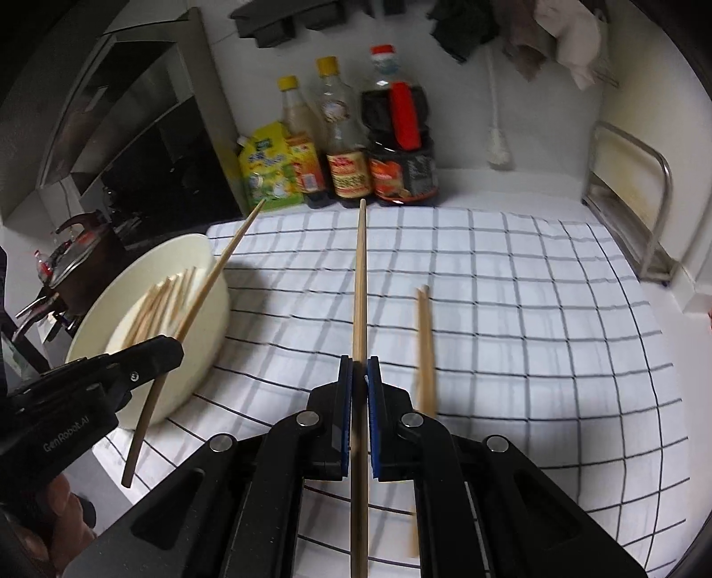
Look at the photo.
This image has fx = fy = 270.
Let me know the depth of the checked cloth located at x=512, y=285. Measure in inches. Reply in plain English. 10.2 inches or so.
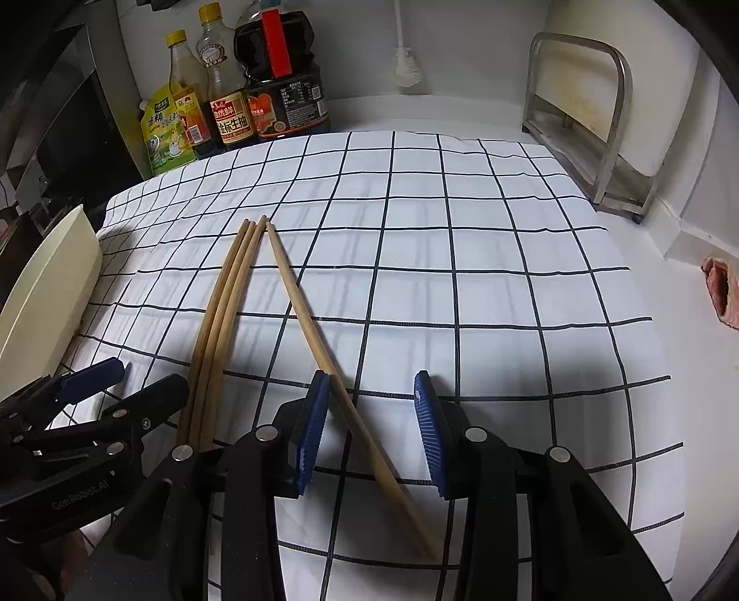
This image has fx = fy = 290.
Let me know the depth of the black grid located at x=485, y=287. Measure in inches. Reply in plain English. 6.1 inches or so.
